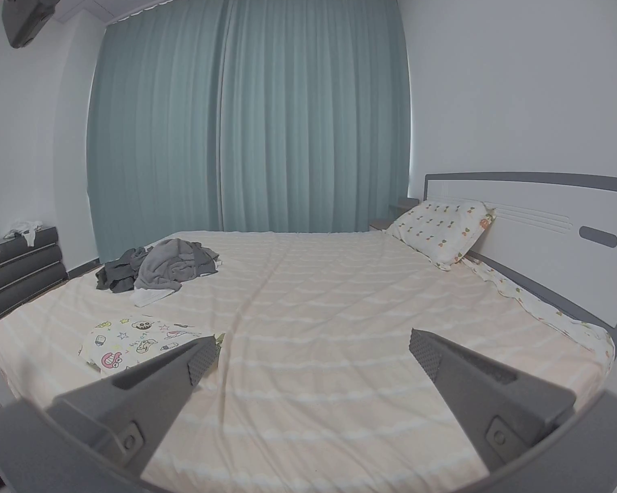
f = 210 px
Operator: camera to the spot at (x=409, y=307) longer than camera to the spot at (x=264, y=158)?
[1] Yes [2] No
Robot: 2
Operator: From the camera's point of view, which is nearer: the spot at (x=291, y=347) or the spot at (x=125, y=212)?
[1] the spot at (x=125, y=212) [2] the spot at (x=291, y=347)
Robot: 2
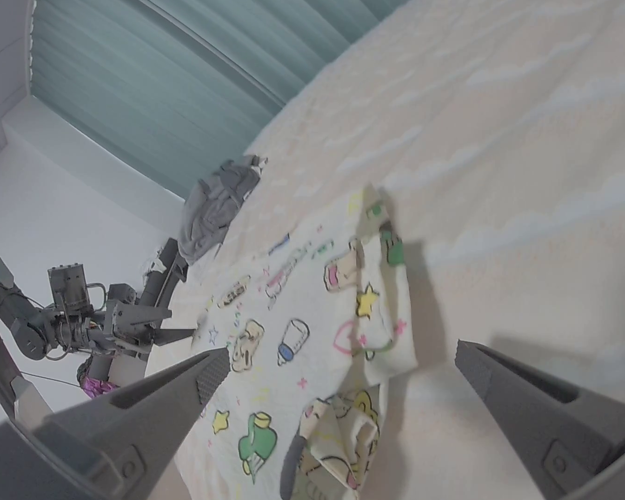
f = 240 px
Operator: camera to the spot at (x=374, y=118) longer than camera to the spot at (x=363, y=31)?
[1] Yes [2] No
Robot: 2
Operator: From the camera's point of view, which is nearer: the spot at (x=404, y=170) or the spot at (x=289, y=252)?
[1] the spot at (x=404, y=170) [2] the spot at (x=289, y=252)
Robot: 1
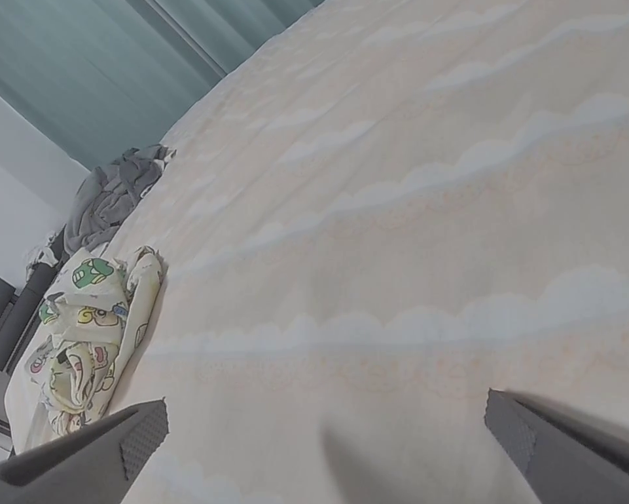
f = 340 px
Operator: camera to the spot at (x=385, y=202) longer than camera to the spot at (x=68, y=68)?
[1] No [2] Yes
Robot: 1
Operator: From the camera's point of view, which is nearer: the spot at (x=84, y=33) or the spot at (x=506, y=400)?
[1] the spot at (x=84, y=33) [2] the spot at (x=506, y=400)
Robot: 2
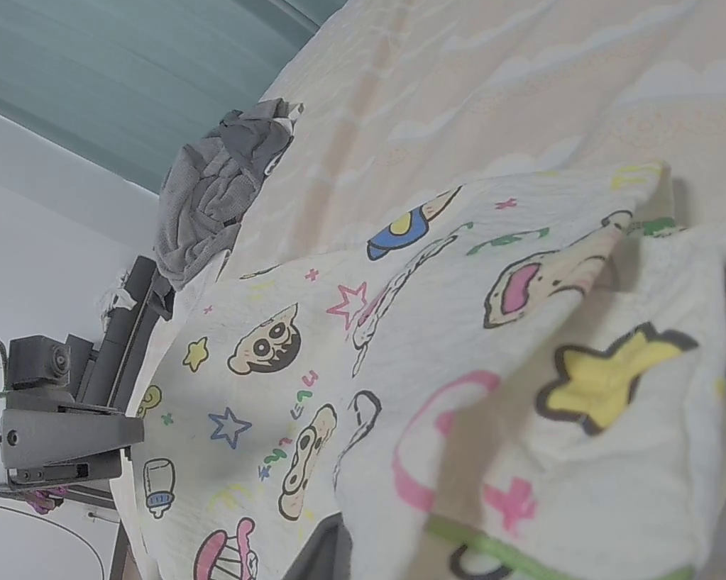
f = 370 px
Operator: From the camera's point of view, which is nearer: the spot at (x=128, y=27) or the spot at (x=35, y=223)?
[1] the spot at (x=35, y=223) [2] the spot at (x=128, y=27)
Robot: 2
